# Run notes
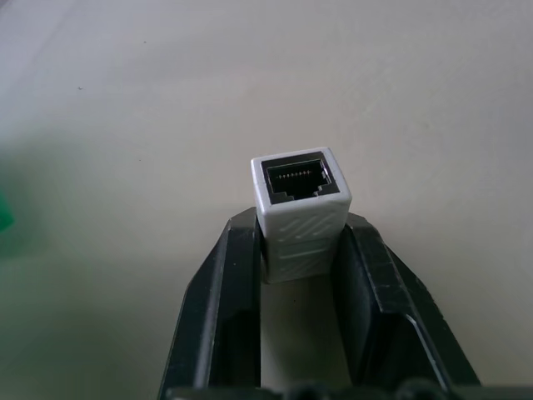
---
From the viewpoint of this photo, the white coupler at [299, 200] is seven centimetres away.
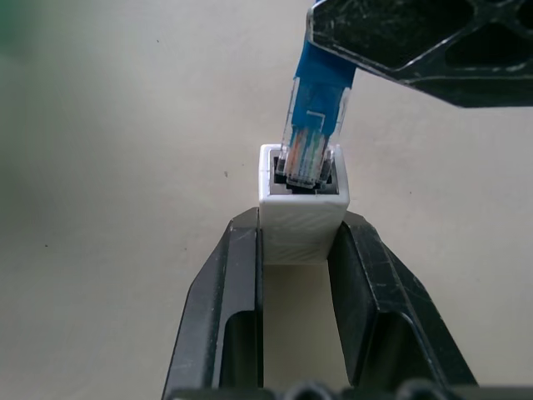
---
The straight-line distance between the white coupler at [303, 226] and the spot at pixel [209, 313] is three centimetres.
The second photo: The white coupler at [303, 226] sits eight centimetres from the camera.
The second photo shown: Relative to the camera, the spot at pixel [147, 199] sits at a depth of eleven centimetres.
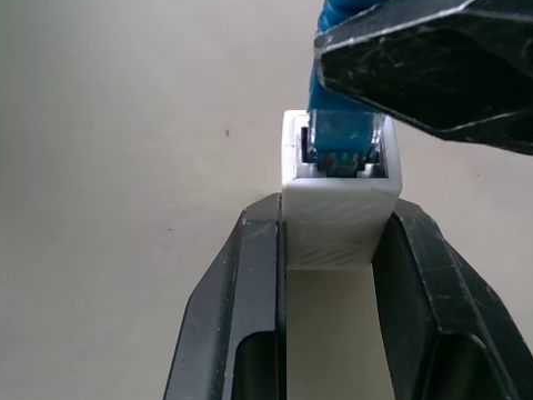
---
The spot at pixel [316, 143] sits seven centimetres from the camera.
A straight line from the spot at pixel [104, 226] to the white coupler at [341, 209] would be six centimetres long.
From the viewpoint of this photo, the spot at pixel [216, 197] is eleven centimetres away.
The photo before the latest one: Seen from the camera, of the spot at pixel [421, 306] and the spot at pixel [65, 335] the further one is the spot at pixel [65, 335].
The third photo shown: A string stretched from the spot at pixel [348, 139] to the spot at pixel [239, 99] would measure six centimetres.
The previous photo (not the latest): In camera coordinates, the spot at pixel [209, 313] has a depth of six centimetres.
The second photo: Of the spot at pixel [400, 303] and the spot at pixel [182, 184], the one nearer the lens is the spot at pixel [400, 303].
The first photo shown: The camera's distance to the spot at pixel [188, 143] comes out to fourteen centimetres.
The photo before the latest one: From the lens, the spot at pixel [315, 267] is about ten centimetres away.
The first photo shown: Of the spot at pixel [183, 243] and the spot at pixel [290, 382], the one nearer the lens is the spot at pixel [290, 382].
